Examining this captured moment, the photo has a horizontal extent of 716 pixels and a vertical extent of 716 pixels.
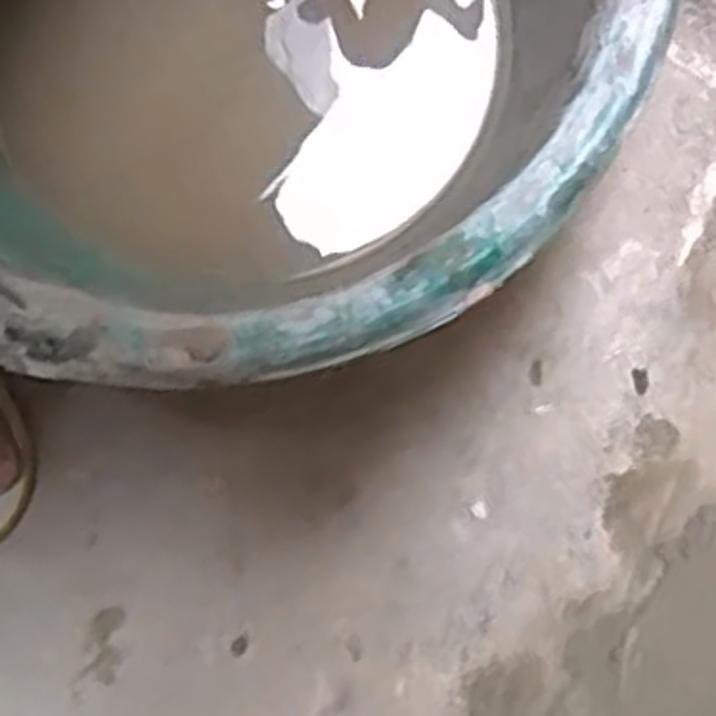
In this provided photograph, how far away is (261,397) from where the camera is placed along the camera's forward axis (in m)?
0.480

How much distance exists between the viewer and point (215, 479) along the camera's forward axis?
1.546 feet

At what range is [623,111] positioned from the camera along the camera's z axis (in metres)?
0.307

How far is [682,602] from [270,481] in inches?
6.19

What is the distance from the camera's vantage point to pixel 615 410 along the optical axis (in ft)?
1.517

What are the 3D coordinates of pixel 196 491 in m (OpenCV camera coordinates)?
(-0.062, 0.050, 0.471)

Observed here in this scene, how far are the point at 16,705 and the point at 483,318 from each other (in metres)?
0.232

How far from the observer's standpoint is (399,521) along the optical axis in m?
0.467

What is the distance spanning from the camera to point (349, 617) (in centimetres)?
46.1

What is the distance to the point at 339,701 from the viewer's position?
461mm

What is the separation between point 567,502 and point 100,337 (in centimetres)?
21.6

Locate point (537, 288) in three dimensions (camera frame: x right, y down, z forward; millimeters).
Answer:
(71, -28, 472)

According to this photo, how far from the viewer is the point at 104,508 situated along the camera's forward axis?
0.471 m

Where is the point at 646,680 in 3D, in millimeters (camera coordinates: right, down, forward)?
(98, 108, 421)

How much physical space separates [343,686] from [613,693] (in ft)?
0.327

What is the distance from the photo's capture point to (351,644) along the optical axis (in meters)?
0.459

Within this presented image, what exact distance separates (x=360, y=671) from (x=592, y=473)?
113 mm
